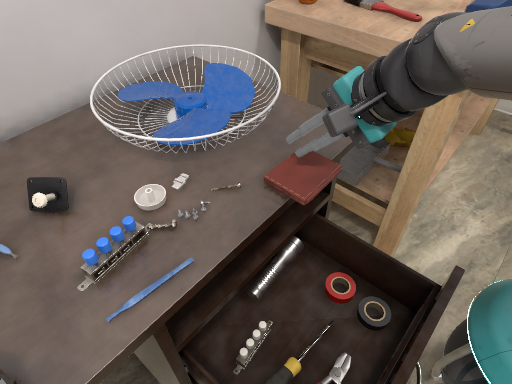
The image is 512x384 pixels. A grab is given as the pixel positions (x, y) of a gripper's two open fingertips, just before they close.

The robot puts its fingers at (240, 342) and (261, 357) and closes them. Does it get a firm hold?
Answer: Yes

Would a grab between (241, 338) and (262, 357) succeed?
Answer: Yes

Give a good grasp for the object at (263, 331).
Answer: [[245, 338], [262, 350]]

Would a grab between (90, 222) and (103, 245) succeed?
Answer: No

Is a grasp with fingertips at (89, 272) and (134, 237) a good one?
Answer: No

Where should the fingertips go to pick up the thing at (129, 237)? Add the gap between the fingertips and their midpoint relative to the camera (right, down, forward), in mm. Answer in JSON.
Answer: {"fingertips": [[90, 247], [135, 261]], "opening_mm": 67, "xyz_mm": [-178, 78, 434]}

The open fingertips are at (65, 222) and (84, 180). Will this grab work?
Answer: No

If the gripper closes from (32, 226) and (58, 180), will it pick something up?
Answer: Yes

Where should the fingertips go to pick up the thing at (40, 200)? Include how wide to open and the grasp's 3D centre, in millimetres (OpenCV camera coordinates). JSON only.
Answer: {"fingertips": [[22, 200], [75, 194]], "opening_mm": 72, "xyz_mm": [-294, 8, 497]}

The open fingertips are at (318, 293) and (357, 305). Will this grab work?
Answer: No

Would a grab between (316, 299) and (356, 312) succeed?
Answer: No

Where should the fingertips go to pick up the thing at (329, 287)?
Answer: [[325, 276], [350, 305]]

